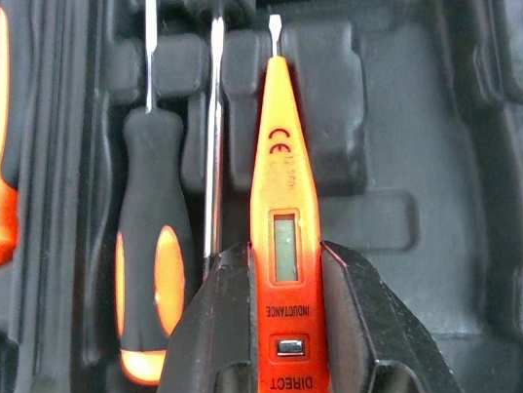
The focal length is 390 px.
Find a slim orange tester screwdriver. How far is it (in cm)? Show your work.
Position in the image: (283, 263)
Endpoints: (250, 235), (319, 233)
Size in the image = sqrt((319 - 250)^2 + (235 - 233)^2) = 69 px
True size: about 1.7 cm
Distance from the camera = focal length * true size / size in the image = 390 * 1.7 / 69 = 9.6 cm
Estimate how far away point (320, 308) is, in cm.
8.7
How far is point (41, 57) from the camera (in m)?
0.119
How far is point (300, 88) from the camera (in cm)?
10.9
